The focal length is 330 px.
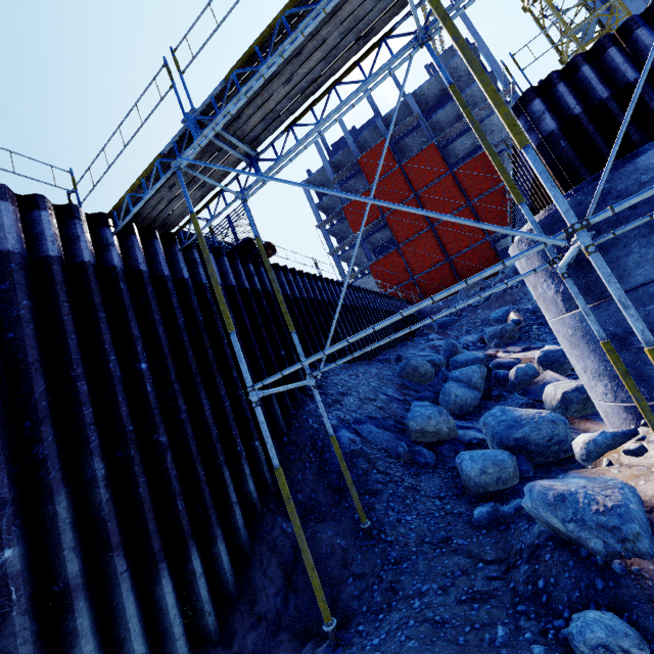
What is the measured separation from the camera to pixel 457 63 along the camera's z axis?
117 feet

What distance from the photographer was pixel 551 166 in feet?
25.5

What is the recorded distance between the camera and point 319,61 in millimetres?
5301

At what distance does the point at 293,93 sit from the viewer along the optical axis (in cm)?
564

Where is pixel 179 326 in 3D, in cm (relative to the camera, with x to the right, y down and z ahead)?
(-305, -1, 676)

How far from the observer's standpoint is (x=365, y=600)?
172 inches

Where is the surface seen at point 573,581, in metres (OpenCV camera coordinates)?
(2.24, 2.32, 2.97)

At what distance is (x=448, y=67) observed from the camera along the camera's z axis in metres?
35.8

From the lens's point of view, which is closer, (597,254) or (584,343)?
(597,254)

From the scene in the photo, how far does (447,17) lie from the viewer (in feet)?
10.7

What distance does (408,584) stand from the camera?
4.24 metres

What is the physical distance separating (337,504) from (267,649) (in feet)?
7.59

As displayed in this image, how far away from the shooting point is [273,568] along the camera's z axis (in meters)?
5.58

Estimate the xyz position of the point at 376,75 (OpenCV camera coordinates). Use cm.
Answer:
(79, -403, 523)

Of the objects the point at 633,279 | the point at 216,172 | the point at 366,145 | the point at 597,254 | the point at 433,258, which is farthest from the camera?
the point at 366,145

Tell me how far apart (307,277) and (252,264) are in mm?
3040

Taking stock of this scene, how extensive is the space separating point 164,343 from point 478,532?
239 inches

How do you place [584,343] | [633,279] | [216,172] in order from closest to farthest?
[633,279]
[584,343]
[216,172]

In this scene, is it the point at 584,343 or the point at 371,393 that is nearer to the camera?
the point at 584,343

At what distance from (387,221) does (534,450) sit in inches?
1335

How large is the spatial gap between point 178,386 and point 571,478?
6090mm

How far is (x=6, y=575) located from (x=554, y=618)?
18.0 feet

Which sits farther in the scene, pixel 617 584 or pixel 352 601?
pixel 352 601
